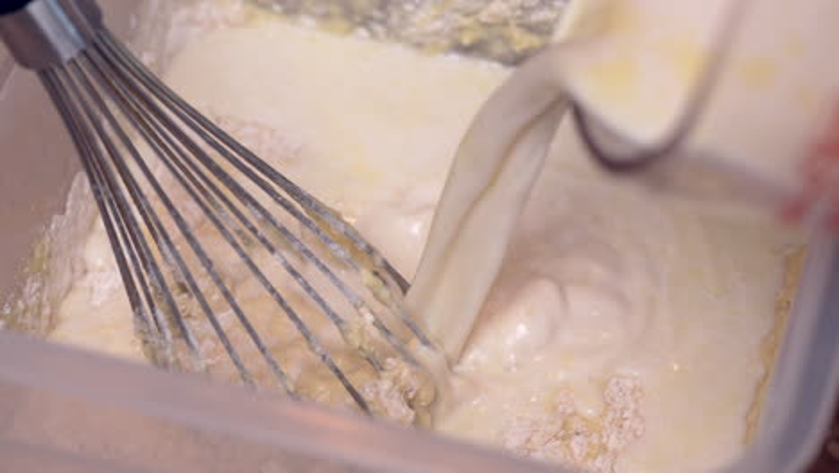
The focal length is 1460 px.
Which has the larger depth value, the wire loop of whisk at (232,203) or the spot at pixel (391,160)? Return JSON. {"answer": "spot at pixel (391,160)"}
The spot at pixel (11,122) and the wire loop of whisk at (232,203): distance in centimeters? Return JSON. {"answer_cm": 8.6}
what's the real distance the spot at pixel (391,160) to the spot at pixel (307,45)
Use centimeters. Return JSON. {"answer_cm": 6.1}
Tell me the distance between the camera and the spot at pixel (320,314). Use centimeters. Return JSON. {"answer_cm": 44.5}
Does the spot at pixel (307,45) lie beyond 100 centimetres of the camera? Return JSON. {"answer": false}
Say whether the spot at pixel (11,122) is located less than 60 centimetres from the camera that shot this. Return JSON. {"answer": true}
